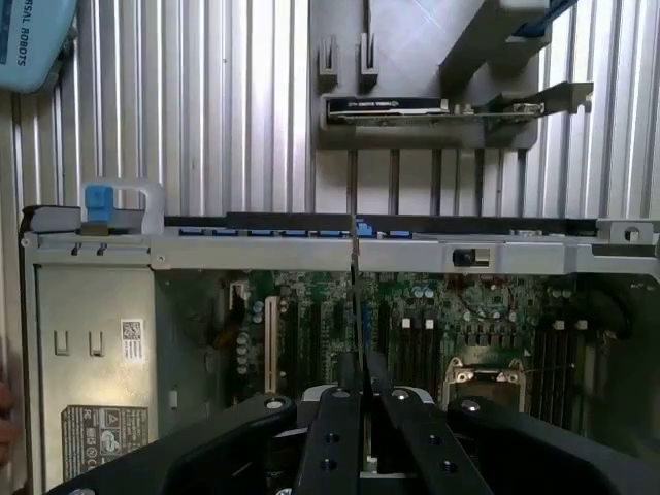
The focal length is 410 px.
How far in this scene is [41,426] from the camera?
229 mm

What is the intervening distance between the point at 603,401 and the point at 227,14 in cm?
48.3

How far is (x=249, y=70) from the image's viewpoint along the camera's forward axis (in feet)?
1.230

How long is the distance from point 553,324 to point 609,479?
32.6cm

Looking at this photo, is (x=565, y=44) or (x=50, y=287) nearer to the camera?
(x=50, y=287)

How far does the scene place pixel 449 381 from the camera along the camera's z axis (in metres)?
0.375

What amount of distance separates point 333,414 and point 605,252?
21.0 cm

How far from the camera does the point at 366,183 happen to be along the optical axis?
383 millimetres

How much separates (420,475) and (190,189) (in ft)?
1.173

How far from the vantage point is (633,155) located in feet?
1.243

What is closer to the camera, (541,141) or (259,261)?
(259,261)

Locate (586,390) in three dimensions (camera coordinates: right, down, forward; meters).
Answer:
(0.239, 0.128, 0.373)

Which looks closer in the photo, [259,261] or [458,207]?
[259,261]

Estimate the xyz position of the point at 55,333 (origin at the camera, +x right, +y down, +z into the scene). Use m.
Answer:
(-0.154, 0.046, 0.225)

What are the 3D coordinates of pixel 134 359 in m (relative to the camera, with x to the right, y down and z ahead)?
(-0.110, 0.060, 0.227)

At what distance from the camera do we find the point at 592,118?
1.237 ft

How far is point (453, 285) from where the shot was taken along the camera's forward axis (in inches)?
14.54

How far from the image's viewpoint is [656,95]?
1.230 feet

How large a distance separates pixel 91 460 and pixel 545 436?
0.809 feet

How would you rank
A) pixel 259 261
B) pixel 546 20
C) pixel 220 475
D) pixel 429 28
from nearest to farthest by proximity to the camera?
1. pixel 220 475
2. pixel 259 261
3. pixel 546 20
4. pixel 429 28

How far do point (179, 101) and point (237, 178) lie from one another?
90 mm

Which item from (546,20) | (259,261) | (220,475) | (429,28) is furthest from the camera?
(429,28)

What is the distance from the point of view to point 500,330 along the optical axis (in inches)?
14.62
